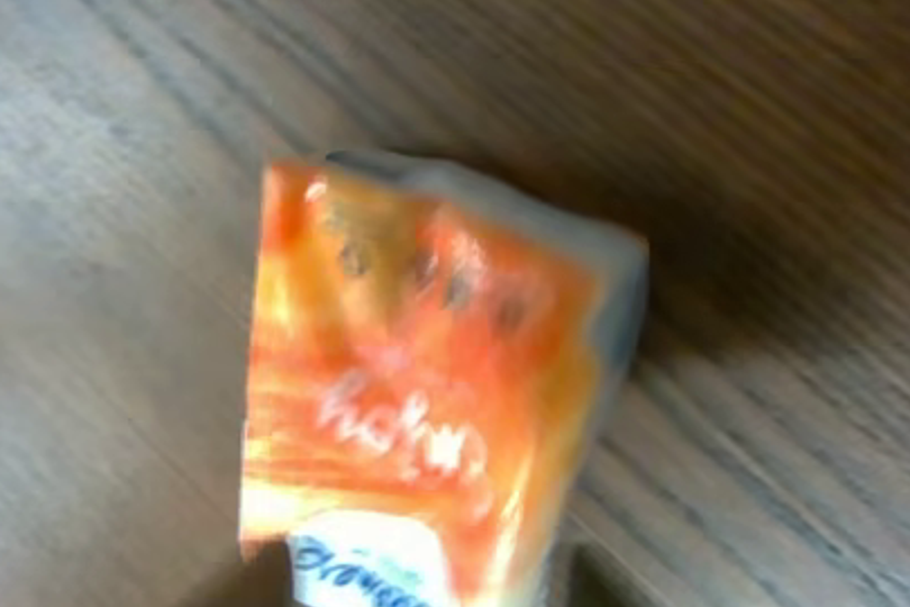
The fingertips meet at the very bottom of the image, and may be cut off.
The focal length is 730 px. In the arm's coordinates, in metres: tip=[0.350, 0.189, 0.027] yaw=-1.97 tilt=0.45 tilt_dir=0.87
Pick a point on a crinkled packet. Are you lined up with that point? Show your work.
Crinkled packet: at (452, 297)
Spot straight below the gripper: (413, 576)
Offset right in the picture ≈ 0.002 m
Offset up in the picture ≈ 0.038 m
Picture right, in the arm's axes = (cos(yaw), sin(yaw)) = (cos(-1.97), sin(-1.97)) = (-0.389, -0.921)
Picture up, in the arm's axes = (-sin(yaw), cos(yaw)) = (0.921, -0.389)
Move = offset right × picture right + offset up × picture up = 0.002 × (-0.389, -0.921) + 0.038 × (0.921, -0.389) = (0.034, -0.017) m
Goal = tip + move = (0.350, 0.189) + (0.034, -0.017) = (0.384, 0.172) m
Distance to move = √(0.034² + (-0.017)²) = 0.038 m
Lined up (within 0.02 m)? 0.038 ≥ 0.02, so no
